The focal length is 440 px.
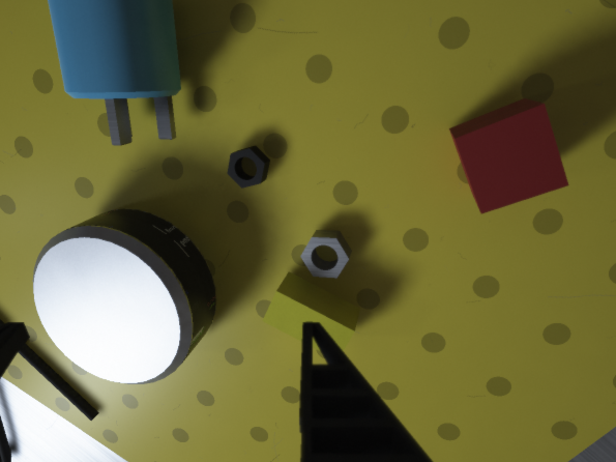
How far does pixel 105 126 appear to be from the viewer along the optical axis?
21.3 cm

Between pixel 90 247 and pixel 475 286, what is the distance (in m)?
0.172

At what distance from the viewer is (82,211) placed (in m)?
0.232

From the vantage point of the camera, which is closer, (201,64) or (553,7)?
(553,7)

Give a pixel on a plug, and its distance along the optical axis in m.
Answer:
(118, 49), 0.158 m

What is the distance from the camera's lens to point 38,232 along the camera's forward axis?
244mm

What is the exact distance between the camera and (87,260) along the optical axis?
198 mm

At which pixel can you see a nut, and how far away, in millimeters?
(238, 169), 200 millimeters

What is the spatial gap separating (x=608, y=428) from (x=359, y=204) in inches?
6.16

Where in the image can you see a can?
(124,295)

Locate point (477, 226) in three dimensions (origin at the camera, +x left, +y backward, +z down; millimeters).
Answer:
(-72, -188, -2)

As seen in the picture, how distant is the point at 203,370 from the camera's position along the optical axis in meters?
0.250

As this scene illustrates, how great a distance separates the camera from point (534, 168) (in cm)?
14.9

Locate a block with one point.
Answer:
[311, 307]

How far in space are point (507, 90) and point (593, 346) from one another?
0.388 ft

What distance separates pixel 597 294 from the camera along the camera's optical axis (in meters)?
0.186

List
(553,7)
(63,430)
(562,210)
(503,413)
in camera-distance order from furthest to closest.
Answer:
(63,430), (503,413), (562,210), (553,7)

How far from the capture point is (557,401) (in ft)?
0.679

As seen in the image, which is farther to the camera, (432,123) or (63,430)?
(63,430)

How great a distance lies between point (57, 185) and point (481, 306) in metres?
0.220

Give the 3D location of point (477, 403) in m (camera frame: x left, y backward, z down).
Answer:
(-0.084, -0.217, 0.085)
